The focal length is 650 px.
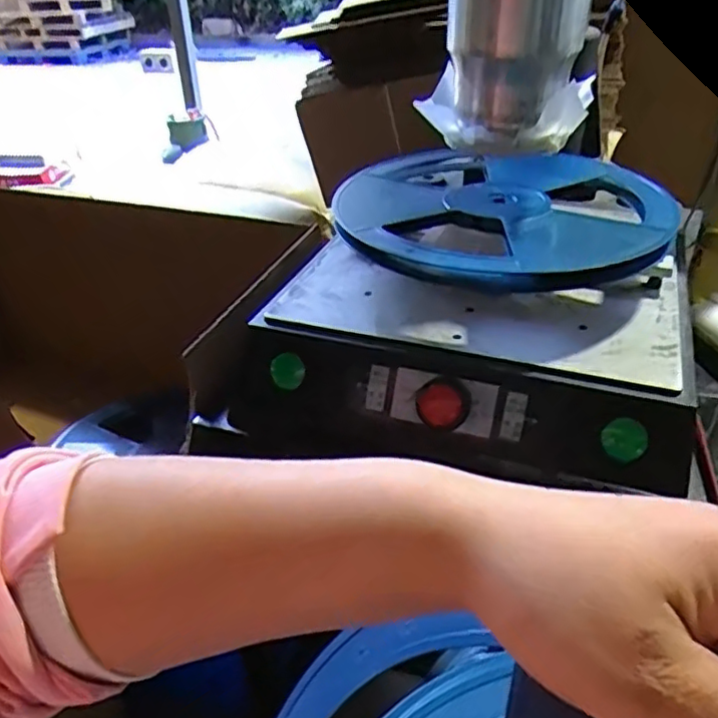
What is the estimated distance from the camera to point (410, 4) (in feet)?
4.37

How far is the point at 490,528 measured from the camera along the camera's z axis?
0.601 ft

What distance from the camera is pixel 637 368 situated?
523mm

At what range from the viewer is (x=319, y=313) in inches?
23.92

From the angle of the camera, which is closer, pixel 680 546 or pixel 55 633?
pixel 680 546

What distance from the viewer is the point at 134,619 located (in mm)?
231

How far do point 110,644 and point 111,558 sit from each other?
33 mm

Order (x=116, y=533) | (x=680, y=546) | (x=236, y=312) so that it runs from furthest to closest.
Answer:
(x=236, y=312) → (x=116, y=533) → (x=680, y=546)

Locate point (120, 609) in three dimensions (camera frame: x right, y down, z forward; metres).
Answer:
(-0.084, 0.089, 0.230)

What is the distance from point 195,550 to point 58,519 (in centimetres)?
5.1

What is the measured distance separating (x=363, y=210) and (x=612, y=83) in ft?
4.49

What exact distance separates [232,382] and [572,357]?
0.31 m

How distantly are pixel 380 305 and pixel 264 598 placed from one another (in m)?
0.41

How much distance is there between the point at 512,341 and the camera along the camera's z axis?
0.55 meters

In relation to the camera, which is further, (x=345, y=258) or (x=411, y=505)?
(x=345, y=258)

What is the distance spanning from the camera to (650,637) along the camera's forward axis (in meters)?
0.16

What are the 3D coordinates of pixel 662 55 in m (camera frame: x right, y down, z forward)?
(0.775, -0.775, 1.658)

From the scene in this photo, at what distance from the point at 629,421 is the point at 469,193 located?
0.28 m

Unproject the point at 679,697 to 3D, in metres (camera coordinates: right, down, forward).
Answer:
(0.077, 0.082, 0.157)

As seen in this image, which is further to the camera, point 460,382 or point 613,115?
point 613,115

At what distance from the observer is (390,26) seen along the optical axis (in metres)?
1.31

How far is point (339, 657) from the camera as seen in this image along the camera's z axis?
0.30 meters

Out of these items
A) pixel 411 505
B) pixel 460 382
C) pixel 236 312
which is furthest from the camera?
pixel 236 312
